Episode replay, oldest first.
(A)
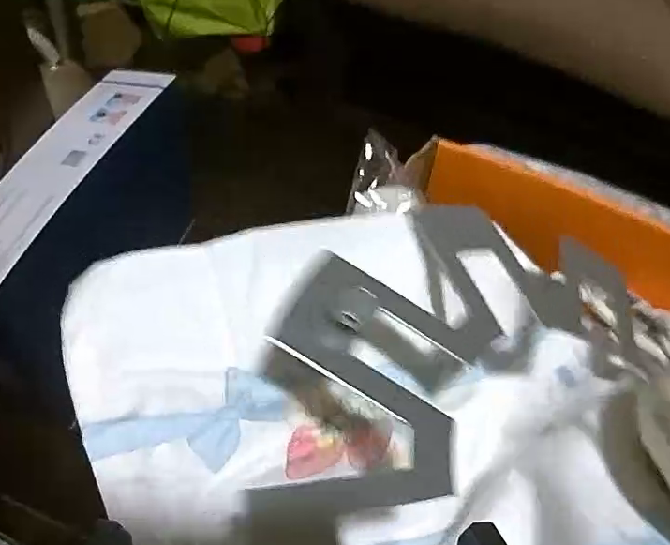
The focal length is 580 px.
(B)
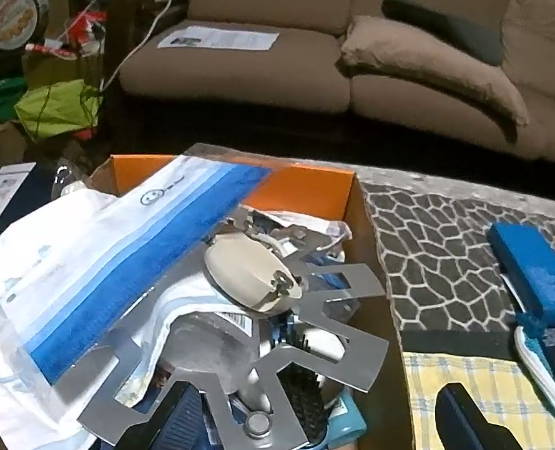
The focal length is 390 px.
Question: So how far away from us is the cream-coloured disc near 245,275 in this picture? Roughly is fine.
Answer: 21 centimetres.

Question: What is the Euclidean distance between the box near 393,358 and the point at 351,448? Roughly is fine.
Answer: 9 centimetres.

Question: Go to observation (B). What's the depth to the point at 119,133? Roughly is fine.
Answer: 104 centimetres.

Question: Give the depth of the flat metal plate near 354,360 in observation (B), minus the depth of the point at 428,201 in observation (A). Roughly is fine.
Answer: -10 centimetres.

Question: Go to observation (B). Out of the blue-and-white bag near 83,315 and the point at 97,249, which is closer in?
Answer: The blue-and-white bag near 83,315.

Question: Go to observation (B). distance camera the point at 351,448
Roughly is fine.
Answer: 24 centimetres.

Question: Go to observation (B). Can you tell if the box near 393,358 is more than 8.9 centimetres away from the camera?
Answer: Yes.

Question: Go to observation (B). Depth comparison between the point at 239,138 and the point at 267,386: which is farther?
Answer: The point at 239,138.

